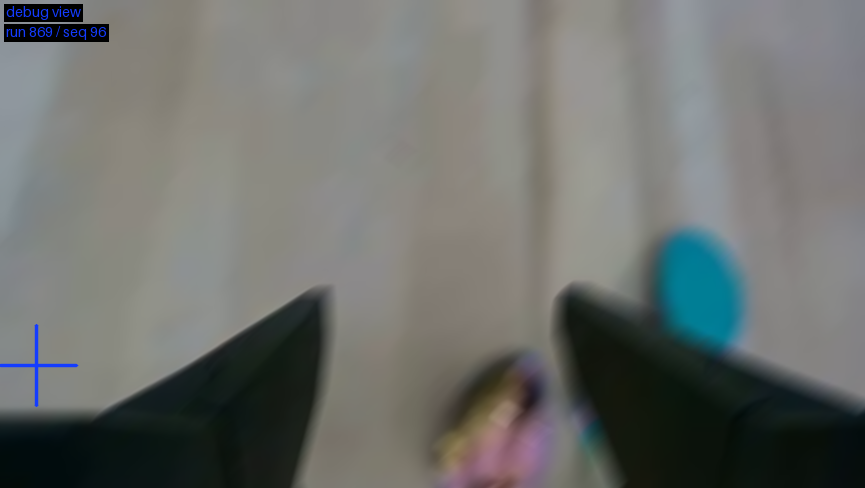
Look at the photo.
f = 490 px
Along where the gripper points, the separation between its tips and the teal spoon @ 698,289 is 7.7 centimeters.
